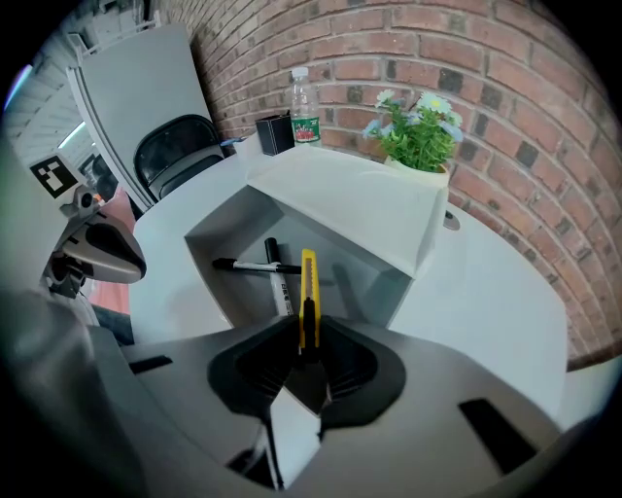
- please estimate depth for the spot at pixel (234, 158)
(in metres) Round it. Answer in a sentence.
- The camera is 0.49m from the spot at pixel (234, 158).
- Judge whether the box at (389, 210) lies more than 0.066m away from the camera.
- yes
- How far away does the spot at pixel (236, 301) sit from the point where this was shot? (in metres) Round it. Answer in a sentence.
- The camera is 0.15m from the spot at pixel (236, 301).
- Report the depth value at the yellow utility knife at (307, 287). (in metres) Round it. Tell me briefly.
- Roughly 0.13m from the viewpoint.
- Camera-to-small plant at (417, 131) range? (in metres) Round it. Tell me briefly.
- Roughly 0.15m from the viewpoint.
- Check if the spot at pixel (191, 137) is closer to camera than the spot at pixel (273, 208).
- no
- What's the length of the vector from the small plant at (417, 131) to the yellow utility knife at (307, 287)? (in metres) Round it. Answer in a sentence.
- They're about 0.25m apart.
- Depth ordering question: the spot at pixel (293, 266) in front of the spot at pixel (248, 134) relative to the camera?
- yes
